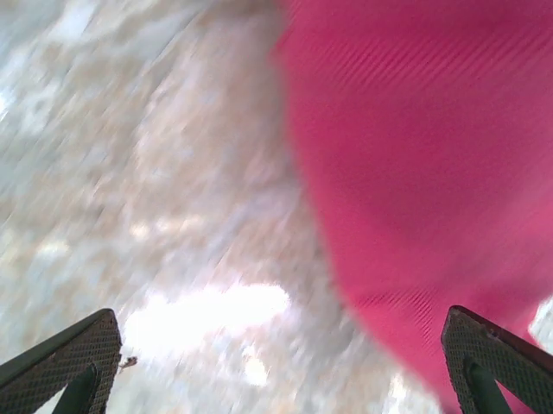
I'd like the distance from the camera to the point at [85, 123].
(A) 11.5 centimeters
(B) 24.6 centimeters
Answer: (A) 11.5 centimeters
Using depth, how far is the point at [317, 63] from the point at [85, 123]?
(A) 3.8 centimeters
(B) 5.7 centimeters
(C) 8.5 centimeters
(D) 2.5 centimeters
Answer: (C) 8.5 centimeters
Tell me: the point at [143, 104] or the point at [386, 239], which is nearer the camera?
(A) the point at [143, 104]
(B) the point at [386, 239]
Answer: (A) the point at [143, 104]
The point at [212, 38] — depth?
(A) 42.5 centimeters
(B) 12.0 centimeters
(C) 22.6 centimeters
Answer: (B) 12.0 centimeters
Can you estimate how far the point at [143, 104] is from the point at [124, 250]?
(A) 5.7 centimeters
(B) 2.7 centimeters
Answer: (A) 5.7 centimeters
